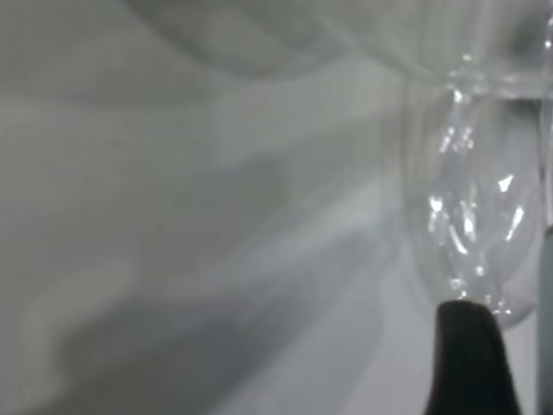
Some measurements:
Report the depth value at the spot at pixel (215, 173). Answer: The camera depth at the spot at pixel (215, 173) is 12.4 cm.
What distance is the spot at pixel (105, 395) from the camera at? Answer: The z-distance from the camera to the spot at pixel (105, 395) is 11.1 cm.
Estimate how far from the lens the spot at pixel (112, 15) is. Answer: The camera sees the spot at pixel (112, 15) at a depth of 10.5 cm.
From this vantage point, how far off is the spot at pixel (313, 352)? Answer: The range from the camera to the spot at pixel (313, 352) is 15.0 cm.
